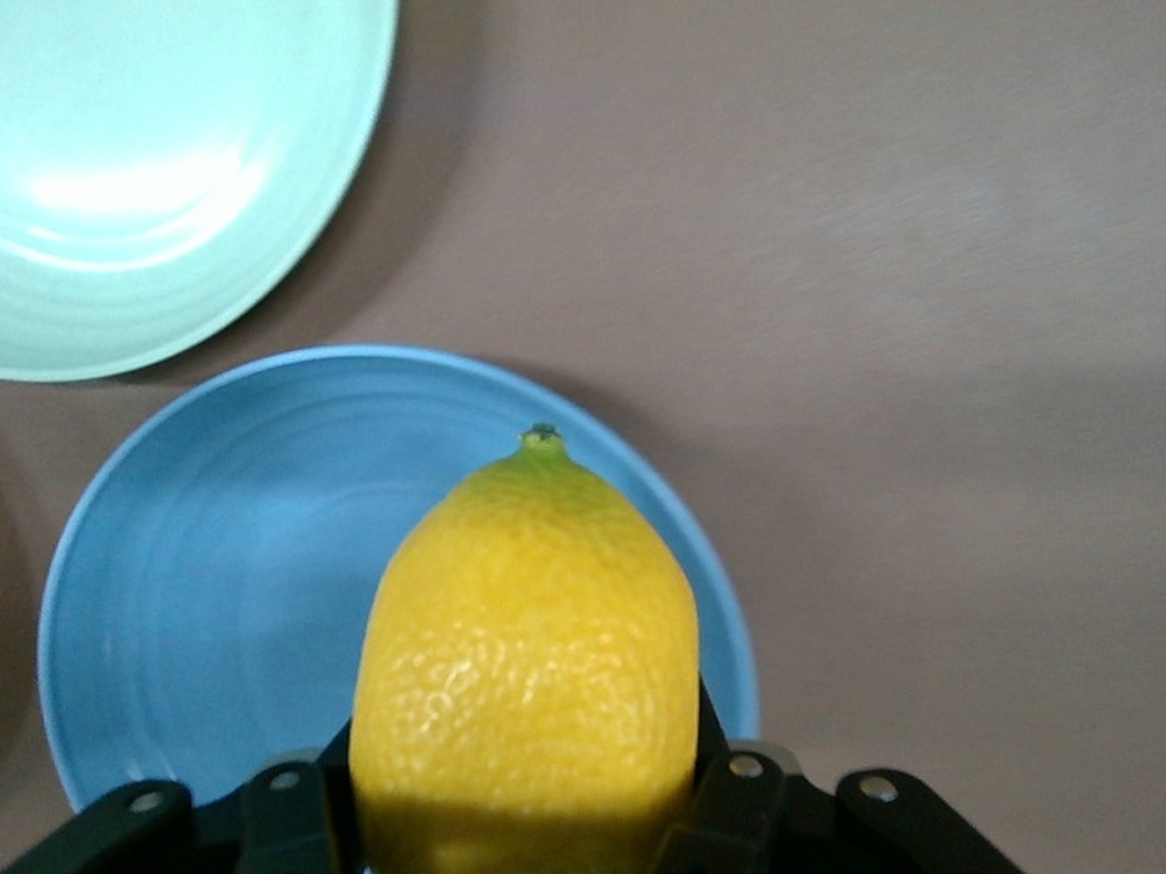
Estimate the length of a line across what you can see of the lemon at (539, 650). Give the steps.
Actual size ~ 5.2 cm
Opposite edges: (363, 650), (696, 650)
Size in the image = 696 - 363 = 333 px
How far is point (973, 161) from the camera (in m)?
0.183
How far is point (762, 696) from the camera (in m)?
0.209
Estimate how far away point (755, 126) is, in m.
0.187
